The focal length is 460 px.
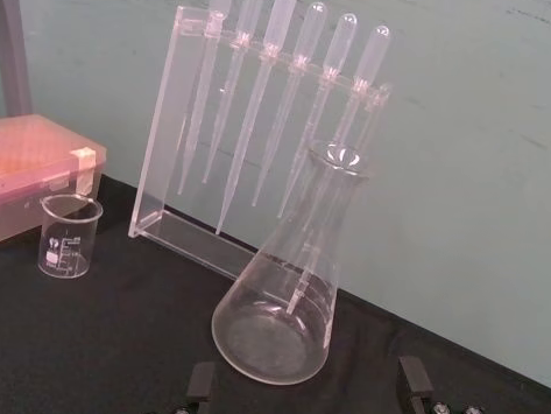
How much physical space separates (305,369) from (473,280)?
1.393 feet

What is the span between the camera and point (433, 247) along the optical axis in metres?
0.653

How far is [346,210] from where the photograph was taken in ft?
0.904

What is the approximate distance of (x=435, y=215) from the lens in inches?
25.04

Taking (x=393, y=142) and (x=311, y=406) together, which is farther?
(x=393, y=142)

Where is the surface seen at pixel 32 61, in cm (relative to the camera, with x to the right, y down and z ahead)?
(-41.4, -24.8, 78.2)

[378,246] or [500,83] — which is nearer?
[500,83]

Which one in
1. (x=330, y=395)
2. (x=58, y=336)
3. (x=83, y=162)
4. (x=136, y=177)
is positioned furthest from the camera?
(x=136, y=177)

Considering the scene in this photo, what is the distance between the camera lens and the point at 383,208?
65.9cm

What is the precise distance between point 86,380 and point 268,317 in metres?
0.128

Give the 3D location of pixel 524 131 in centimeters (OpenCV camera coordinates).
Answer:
(30.9, -9.4, 56.2)

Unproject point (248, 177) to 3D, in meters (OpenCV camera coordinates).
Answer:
(-0.040, -0.044, 0.693)

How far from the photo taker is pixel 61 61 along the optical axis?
0.764 m

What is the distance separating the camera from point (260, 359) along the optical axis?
30.8 cm

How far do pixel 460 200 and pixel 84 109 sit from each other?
2.025 feet

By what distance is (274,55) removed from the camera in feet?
1.084

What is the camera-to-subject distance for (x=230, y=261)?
396 millimetres

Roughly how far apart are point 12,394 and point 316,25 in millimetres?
290

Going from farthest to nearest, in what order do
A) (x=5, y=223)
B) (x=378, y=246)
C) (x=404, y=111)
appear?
(x=378, y=246) > (x=404, y=111) > (x=5, y=223)

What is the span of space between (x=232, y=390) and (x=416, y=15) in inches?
19.37

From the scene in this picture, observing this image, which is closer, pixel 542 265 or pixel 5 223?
pixel 5 223

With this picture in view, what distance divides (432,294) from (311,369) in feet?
1.374

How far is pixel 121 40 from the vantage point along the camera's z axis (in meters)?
0.716
